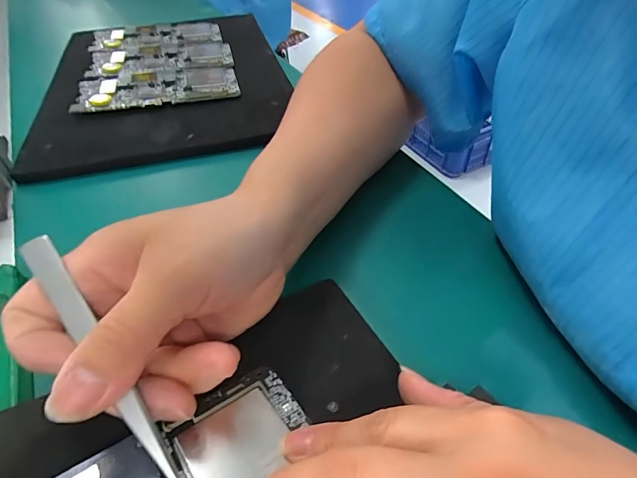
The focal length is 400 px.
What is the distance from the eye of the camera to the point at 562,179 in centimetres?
19.8

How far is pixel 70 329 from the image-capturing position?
15.2 centimetres

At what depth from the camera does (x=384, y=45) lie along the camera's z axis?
0.297 metres

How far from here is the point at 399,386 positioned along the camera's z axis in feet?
0.594

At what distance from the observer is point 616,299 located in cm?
18.1

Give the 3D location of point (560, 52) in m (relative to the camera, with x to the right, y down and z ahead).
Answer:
(0.112, -0.086, 0.183)

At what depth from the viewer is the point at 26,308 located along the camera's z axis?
0.497ft

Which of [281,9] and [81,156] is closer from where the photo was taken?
[81,156]

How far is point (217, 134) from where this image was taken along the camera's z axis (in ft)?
1.129

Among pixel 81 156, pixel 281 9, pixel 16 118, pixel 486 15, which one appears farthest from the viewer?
pixel 281 9

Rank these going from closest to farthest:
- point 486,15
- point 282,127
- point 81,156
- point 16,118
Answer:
point 486,15, point 282,127, point 81,156, point 16,118

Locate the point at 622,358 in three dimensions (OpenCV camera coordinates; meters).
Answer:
(0.137, 0.054, 0.178)

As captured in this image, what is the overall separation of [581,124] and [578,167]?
20 millimetres

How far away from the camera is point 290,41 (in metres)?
1.103

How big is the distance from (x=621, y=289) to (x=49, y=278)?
24.7cm

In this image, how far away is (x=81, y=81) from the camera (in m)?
0.394

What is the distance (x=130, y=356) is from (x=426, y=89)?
0.247 metres

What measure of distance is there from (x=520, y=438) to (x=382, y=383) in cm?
7.7

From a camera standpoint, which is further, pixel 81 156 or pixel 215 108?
pixel 215 108

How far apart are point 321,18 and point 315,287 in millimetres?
2330

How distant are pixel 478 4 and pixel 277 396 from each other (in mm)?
234

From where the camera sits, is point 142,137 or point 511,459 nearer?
point 511,459

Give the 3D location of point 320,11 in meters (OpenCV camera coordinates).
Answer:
(0.010, -1.281, 2.225)
